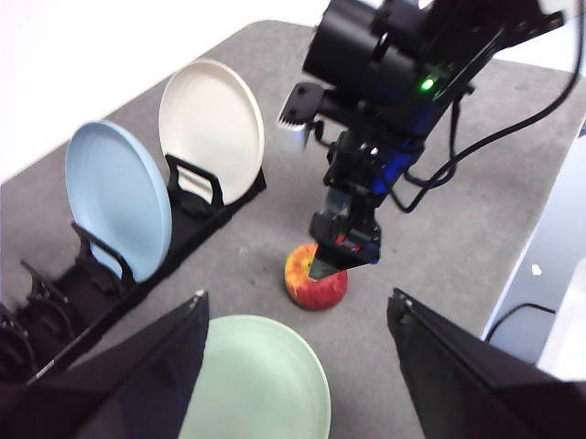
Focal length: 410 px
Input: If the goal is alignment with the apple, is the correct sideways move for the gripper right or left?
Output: right
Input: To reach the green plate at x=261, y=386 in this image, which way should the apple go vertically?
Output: down
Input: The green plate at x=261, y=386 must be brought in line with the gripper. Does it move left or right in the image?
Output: right
